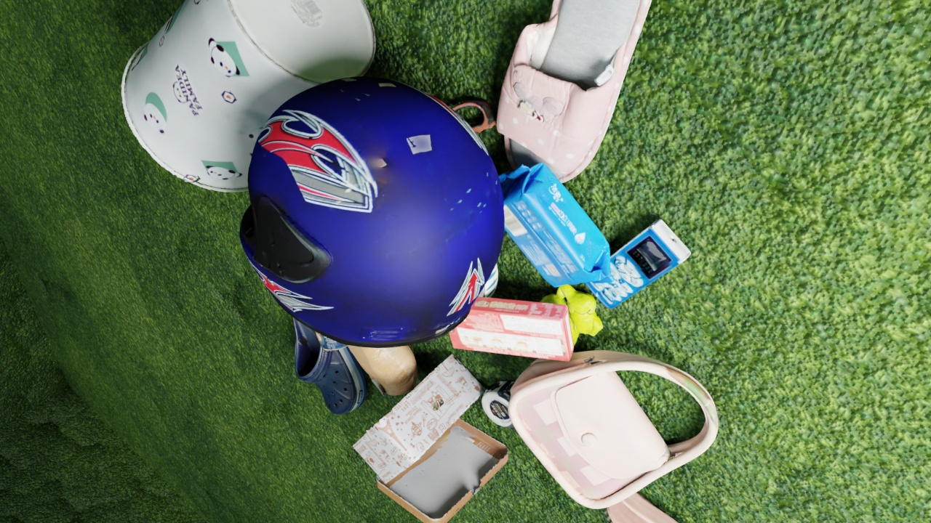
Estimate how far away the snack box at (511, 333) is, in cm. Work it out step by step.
Endpoints: (450, 331), (573, 346)
True size ~ 15.0 cm
Size in pixels = sqrt((573 - 450)**2 + (346 - 331)**2) = 124 px
Focal length ~ 670 px
Depth = focal length * true size / size in pixels = 670 * 15.0 / 124 = 81.0 cm
